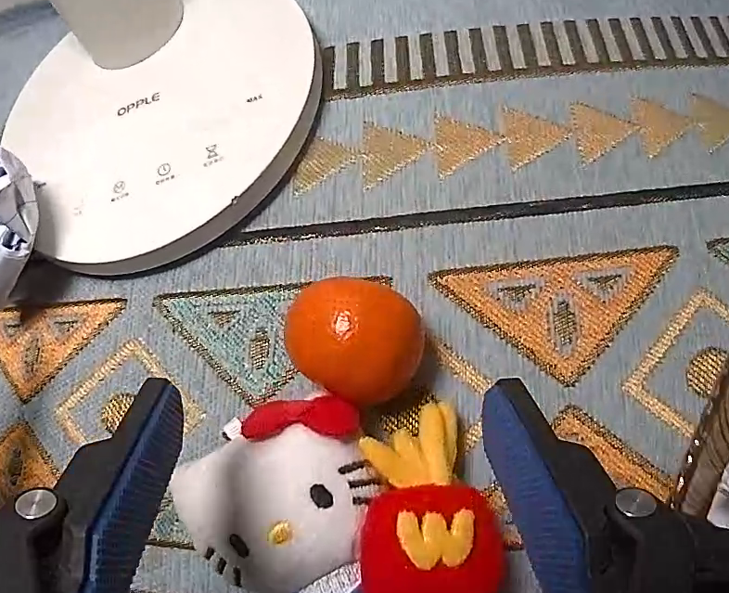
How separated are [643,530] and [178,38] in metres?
0.245

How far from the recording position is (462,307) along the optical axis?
0.182 meters

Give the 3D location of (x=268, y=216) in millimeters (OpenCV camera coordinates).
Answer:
(-35, -29, 205)

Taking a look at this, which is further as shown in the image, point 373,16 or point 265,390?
point 373,16

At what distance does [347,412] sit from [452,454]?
0.102ft

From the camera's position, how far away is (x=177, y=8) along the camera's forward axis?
224 mm

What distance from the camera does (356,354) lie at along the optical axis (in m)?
0.145

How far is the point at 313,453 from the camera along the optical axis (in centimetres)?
14.1

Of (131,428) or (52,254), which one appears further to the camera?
(52,254)

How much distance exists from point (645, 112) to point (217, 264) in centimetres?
17.2

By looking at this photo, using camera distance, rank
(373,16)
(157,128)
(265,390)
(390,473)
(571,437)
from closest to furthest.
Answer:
(390,473)
(571,437)
(265,390)
(157,128)
(373,16)

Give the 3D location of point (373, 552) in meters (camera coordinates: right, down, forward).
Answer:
(0.003, 0.063, 0.130)

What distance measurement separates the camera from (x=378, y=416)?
175 mm

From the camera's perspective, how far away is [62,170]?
0.211 m

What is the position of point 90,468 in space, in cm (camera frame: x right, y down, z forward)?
(-4.5, 3.0, 8.5)

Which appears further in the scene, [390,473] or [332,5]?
[332,5]

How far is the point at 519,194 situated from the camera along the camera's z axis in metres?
0.191

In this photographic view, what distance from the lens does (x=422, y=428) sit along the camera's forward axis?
0.153m

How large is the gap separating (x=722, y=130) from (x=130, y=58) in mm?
251

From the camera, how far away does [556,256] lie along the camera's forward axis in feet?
0.597

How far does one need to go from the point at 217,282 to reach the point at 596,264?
131 millimetres

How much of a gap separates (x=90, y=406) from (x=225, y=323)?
0.062 metres

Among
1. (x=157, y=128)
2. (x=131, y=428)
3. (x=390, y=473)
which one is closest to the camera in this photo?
(x=131, y=428)
